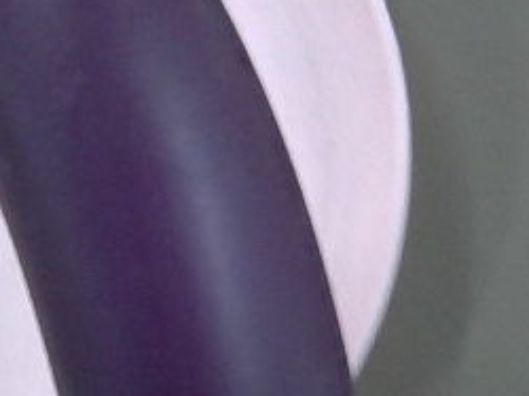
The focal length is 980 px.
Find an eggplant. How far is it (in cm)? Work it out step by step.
Pixel: (108, 90)
Opposite edges: (36, 312), (314, 234)
Span in the image = sqrt((314 - 36)^2 + (312 - 234)^2) = 289 px
Real span: about 3.4 cm
Distance = focal length * real span / span in the image = 980 * 3.4 / 289 = 11.5 cm
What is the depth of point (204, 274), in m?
0.105
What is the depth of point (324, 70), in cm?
23.9
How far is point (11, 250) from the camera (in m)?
0.255
